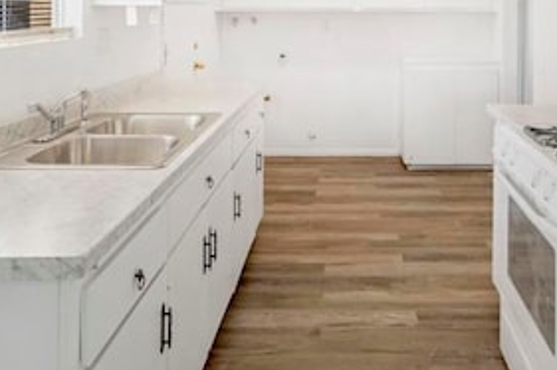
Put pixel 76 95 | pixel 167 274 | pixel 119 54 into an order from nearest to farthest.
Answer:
pixel 167 274, pixel 76 95, pixel 119 54

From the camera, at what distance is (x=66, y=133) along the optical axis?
283 centimetres

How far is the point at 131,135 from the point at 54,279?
4.89 ft

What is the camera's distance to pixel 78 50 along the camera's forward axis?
3.20 m

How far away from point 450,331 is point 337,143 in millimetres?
3725

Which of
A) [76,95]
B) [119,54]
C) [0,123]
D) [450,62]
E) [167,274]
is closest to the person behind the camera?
[167,274]

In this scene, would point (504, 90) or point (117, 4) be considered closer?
point (117, 4)

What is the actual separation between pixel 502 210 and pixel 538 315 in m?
0.63

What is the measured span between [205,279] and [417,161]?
3761 millimetres

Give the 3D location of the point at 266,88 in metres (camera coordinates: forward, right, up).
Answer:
(6.66, -0.10, 0.89)

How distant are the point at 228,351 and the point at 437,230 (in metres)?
1.90

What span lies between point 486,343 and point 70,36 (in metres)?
2.15

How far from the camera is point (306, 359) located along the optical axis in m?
2.92

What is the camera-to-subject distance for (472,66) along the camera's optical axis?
5.95m

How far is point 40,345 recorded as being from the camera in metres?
1.43

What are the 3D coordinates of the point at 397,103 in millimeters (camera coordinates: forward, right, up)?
(6572, 1083, 738)

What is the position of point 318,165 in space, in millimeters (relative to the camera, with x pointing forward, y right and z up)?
(6368, 351, 178)

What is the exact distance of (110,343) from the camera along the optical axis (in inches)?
63.6

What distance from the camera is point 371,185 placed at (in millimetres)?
5633

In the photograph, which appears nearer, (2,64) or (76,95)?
(2,64)

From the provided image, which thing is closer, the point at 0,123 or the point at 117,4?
the point at 0,123

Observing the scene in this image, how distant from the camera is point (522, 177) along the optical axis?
91.6 inches

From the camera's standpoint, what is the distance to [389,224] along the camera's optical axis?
15.1 ft
